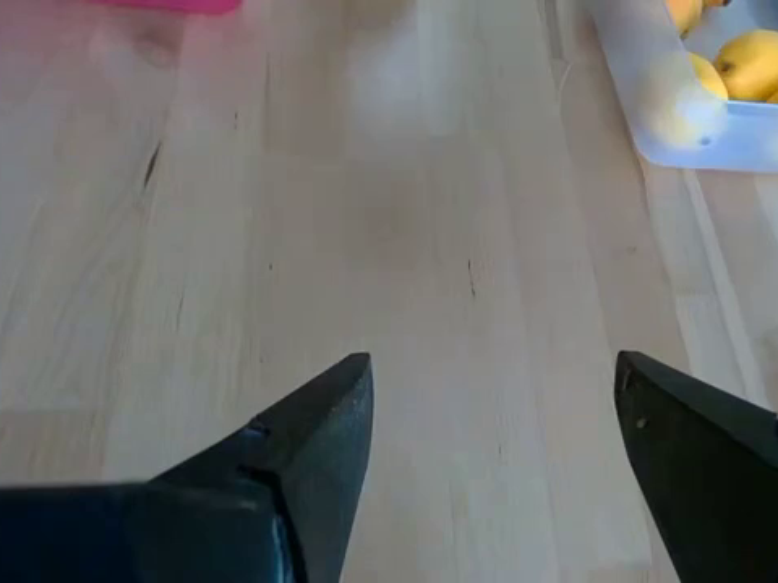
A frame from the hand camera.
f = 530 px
Were the pale yellow lemon-like fruit near (707,73) moved across to the gripper's other side, would it appear right of the gripper in the image? no
Would taping a card over the right half of the image leave the brighter yellow fruit near (760,57) mostly uncovered? no
